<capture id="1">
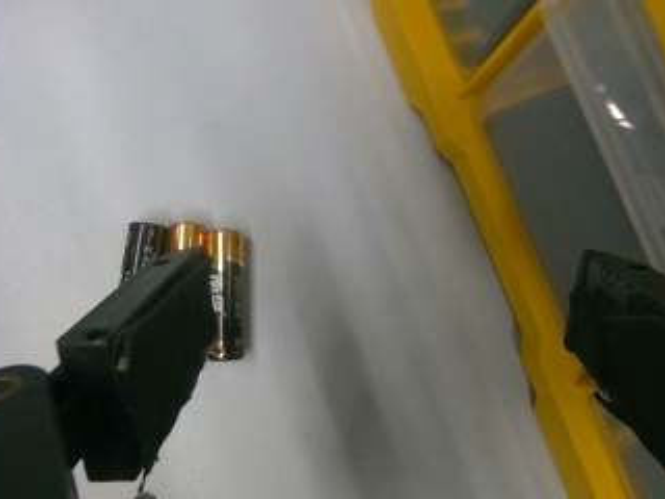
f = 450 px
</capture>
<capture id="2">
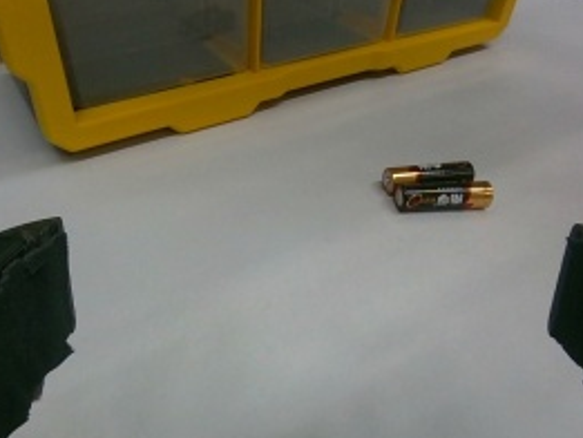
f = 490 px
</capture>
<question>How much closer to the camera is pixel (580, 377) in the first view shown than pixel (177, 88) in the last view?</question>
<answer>4.8 in</answer>
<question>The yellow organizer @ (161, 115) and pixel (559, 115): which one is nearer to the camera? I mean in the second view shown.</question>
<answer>The yellow organizer @ (161, 115)</answer>
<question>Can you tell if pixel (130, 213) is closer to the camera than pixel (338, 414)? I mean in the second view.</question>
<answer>No</answer>
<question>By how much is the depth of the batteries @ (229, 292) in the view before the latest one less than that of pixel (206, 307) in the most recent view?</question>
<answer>1.1 in</answer>
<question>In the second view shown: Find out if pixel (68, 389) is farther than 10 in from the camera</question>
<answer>No</answer>
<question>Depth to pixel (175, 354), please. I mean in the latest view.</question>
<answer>7.3 in</answer>
